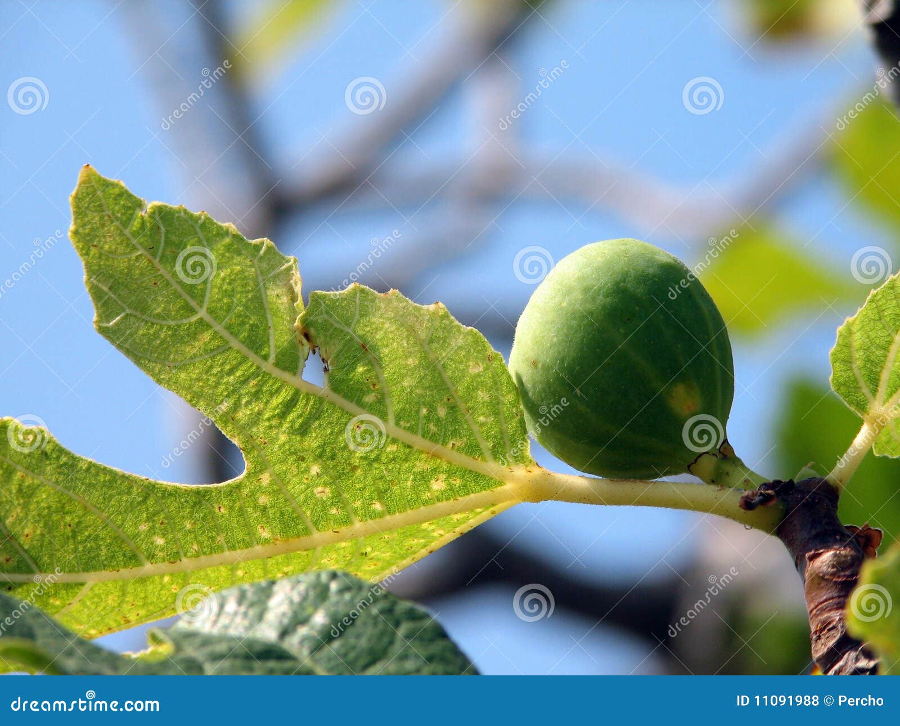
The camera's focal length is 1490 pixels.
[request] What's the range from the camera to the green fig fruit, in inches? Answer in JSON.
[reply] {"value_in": 9.1}
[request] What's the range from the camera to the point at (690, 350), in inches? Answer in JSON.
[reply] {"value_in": 9.3}
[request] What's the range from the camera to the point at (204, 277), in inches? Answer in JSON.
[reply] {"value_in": 9.0}
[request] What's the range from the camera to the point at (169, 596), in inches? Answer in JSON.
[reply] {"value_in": 9.1}
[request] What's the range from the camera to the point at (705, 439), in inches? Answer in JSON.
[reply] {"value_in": 9.4}
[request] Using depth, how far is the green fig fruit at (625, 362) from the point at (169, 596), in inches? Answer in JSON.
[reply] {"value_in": 3.1}
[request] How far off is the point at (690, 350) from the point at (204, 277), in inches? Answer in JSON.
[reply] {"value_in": 3.0}
